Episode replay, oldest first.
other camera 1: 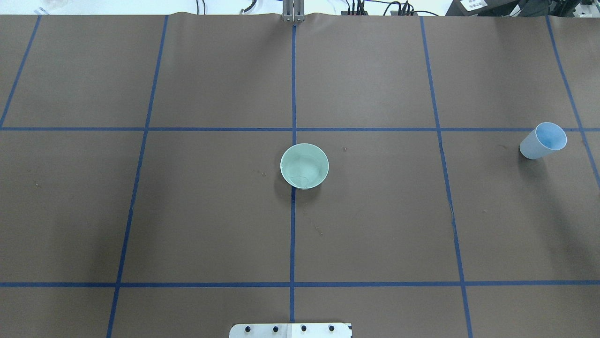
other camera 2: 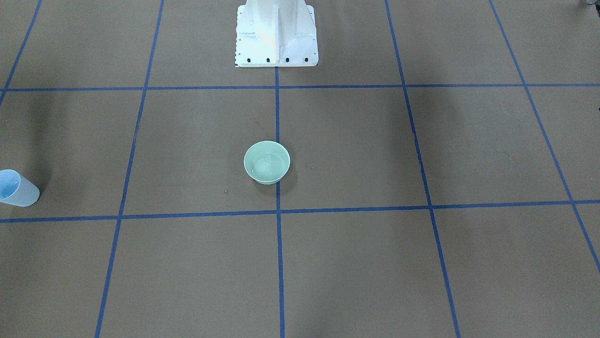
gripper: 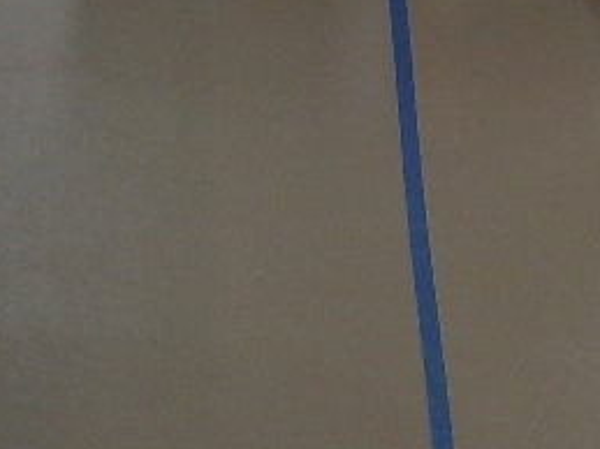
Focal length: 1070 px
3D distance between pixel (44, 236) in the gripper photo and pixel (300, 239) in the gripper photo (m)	0.108
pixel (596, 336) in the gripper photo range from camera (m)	0.507
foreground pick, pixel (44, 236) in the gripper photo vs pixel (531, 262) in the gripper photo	pixel (44, 236) in the gripper photo
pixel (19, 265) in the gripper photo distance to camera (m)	0.434
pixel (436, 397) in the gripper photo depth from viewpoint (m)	0.467
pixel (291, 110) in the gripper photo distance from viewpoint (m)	0.506
